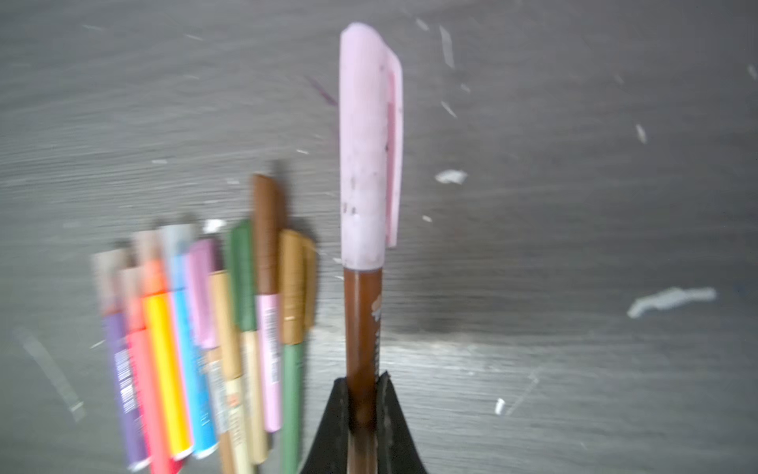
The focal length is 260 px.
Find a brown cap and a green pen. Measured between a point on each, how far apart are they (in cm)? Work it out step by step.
Brown cap: at (219, 277), depth ≈ 14.6 cm
Green pen: at (238, 249), depth ≈ 14.6 cm
Difference across the image ≈ 1.8 cm
Depth difference = 14.6 − 14.6 = 0.0 cm
Distance = √(difference across the image² + depth difference²) = √(1.8² + 0.0²) = 1.8 cm
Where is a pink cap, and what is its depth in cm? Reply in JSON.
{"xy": [369, 63], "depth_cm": 6.4}
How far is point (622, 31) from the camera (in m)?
0.115
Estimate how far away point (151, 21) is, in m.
0.153
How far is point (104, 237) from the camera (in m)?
0.174
